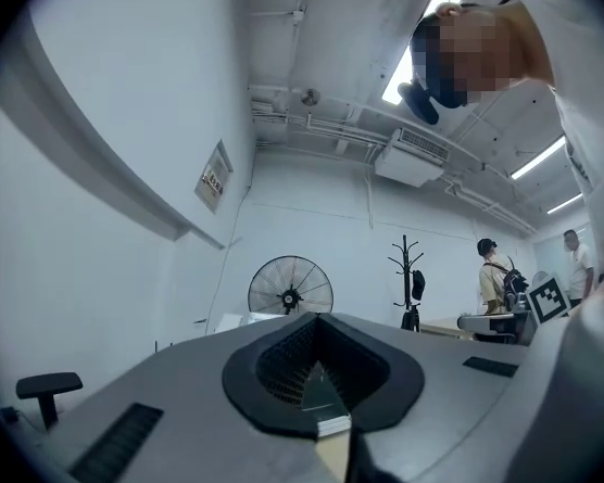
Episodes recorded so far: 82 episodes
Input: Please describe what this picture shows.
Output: A wide-angle view from a gripper over a grey surface shows a white-walled room with a large round fan, a coat stand, a person leaning in close and two other people in the background.
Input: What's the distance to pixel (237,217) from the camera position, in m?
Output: around 2.01 m
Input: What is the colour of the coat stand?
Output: Black
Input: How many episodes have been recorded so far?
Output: So far, 82 episodes have been recorded.
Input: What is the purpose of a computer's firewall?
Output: A firewall monitors network traffic and blocks connections that are not permitted by its rules.
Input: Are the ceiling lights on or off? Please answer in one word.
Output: On
